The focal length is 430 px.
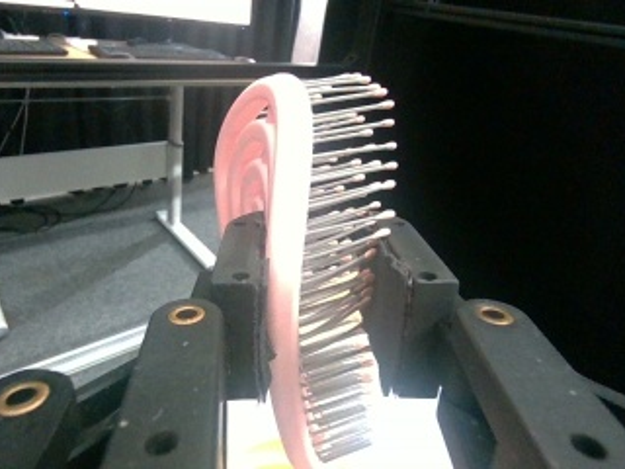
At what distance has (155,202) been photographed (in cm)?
203.0

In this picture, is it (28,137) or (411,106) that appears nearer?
(411,106)

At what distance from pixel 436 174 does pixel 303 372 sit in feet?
4.083

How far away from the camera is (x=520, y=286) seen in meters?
1.174

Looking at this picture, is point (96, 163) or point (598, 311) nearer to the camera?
point (598, 311)

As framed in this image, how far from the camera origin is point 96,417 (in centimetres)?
6.0

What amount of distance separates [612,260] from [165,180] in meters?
1.946

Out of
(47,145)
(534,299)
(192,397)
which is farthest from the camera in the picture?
(47,145)

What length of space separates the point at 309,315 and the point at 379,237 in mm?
24

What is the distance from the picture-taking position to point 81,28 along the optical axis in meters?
1.491

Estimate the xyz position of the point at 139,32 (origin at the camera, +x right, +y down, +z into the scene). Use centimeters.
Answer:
(-69.3, -81.0, 164.0)

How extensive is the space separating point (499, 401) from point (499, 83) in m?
1.203

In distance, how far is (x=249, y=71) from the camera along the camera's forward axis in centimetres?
111.7

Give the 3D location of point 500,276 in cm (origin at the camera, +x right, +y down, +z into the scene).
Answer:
(51.1, 11.5, 120.4)

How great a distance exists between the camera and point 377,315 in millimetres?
95

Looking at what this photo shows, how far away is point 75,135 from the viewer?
1.690 metres

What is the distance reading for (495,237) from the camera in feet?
3.912

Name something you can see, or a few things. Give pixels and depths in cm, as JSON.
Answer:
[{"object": "pink plastic hairbrush", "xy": [276, 243], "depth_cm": 8.4}]
